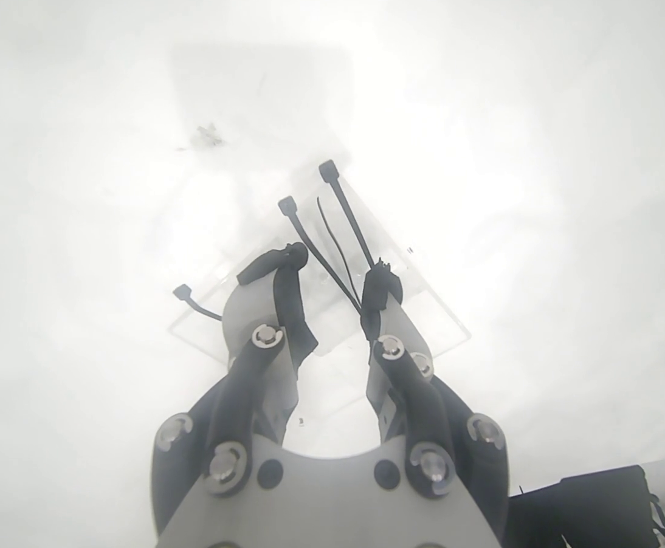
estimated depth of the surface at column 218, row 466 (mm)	57
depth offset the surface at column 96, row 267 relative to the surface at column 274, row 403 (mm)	61
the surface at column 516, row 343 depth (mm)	184
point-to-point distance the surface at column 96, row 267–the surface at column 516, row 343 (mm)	260
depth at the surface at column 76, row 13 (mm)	97
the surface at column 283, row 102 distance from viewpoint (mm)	111
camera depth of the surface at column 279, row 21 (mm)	99
